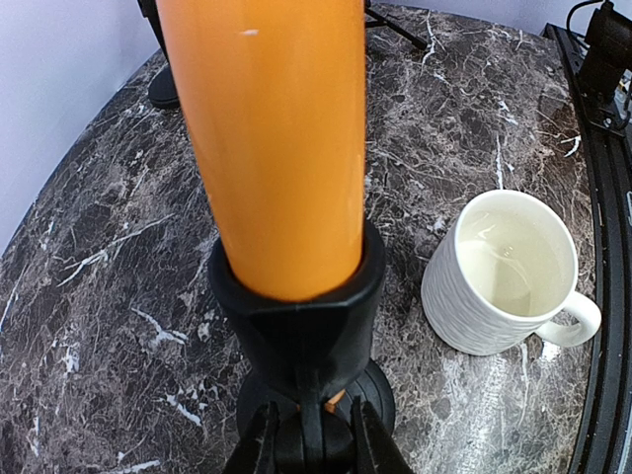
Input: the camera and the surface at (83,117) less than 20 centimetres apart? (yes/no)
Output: no
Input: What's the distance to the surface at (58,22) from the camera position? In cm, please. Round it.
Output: That's 35 centimetres.
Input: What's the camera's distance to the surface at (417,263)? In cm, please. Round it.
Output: About 27 centimetres from the camera.
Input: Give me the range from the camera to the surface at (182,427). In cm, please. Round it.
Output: I'd say 23 centimetres.
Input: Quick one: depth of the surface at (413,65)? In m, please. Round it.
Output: That's 0.40 metres.
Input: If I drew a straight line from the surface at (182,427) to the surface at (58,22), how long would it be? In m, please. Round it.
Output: About 0.58 metres apart.
